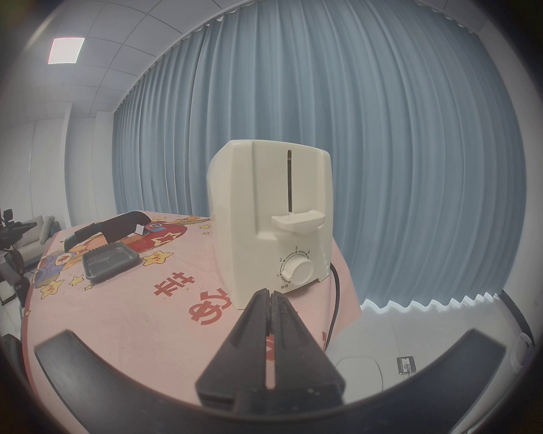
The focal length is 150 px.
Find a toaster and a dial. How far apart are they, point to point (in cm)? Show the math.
Toaster: at (268, 190), depth ≈ 12.4 cm
Dial: at (297, 271), depth ≈ 13.2 cm
Gap across the image ≈ 7.9 cm
Depth gap = 13.2 − 12.4 = 0.8 cm
Straight-line distance = √(gap across the image² + depth gap²) = √(7.9² + 0.8²) = 7.9 cm
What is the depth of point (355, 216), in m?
0.82
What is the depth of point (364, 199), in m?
0.79
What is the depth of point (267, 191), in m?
0.12
